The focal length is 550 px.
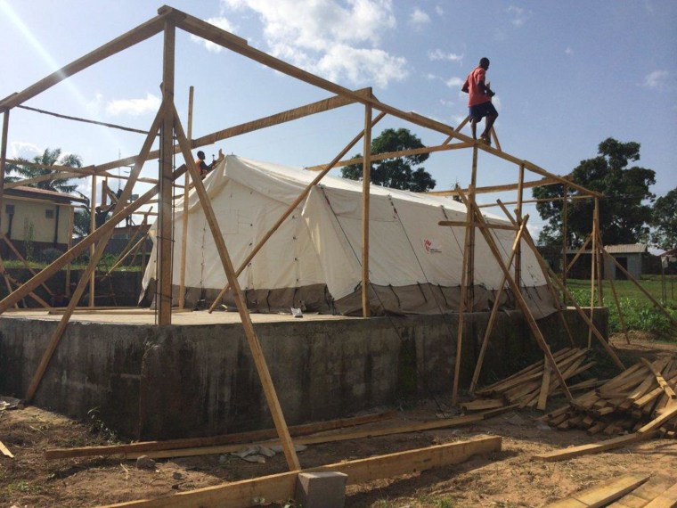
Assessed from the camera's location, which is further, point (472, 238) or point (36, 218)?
point (36, 218)

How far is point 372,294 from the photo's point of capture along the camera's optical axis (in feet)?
28.9

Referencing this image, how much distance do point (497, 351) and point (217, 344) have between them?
246 inches

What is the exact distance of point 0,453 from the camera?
211 inches

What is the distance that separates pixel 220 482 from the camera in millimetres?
5047

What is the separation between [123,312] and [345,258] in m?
4.00

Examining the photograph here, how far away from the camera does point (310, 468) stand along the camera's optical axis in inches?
203

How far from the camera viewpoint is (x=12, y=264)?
1758 centimetres

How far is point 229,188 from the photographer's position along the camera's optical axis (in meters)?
11.7

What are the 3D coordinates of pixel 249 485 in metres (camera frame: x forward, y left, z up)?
(4.25, 0.68, -1.78)

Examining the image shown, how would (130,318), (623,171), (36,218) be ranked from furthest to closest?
(623,171)
(36,218)
(130,318)

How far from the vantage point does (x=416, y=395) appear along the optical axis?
8859 millimetres

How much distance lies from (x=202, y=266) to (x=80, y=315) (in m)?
3.60

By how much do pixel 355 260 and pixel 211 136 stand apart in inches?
125

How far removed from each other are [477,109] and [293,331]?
5903mm

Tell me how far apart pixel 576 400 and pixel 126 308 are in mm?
8723

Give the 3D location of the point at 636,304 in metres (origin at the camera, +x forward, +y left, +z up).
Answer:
(21.25, -11.46, -1.94)

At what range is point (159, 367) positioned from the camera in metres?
5.80

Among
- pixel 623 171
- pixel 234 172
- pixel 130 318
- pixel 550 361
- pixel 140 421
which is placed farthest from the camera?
pixel 623 171

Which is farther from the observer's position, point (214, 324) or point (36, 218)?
point (36, 218)

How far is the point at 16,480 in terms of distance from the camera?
4770 millimetres

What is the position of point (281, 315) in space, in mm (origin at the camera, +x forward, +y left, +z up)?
(9516, 989, -1051)

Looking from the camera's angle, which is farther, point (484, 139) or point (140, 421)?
point (484, 139)
